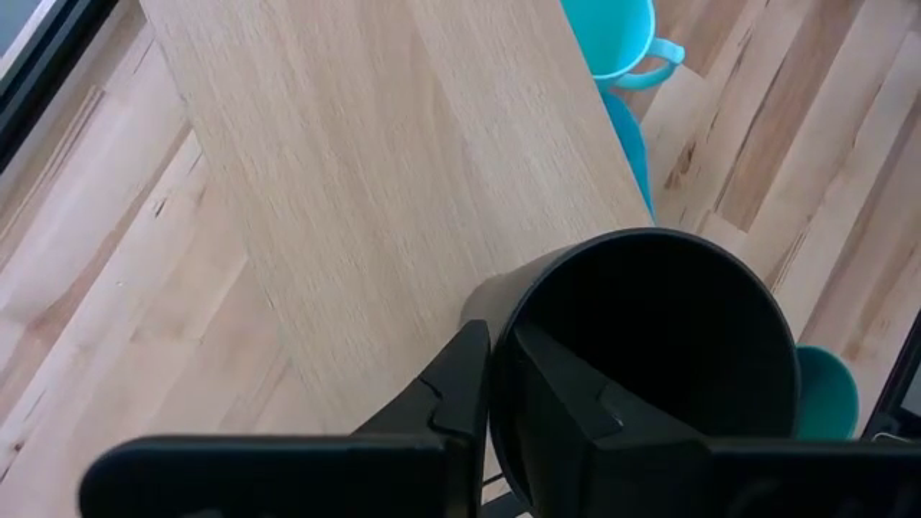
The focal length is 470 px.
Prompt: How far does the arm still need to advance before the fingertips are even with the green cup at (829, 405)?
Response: ~170 millimeters

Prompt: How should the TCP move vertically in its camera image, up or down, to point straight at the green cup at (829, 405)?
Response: down

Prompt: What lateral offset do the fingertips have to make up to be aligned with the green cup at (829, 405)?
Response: 241 millimeters right

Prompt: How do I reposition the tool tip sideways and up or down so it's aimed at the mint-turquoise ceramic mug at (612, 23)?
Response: 97 millimeters right, then 104 millimeters up

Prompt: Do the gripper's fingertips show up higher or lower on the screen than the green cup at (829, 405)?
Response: higher

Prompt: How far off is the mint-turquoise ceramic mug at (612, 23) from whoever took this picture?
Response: ~337 millimeters

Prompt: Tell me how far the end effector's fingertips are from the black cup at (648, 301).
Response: ~54 millimeters

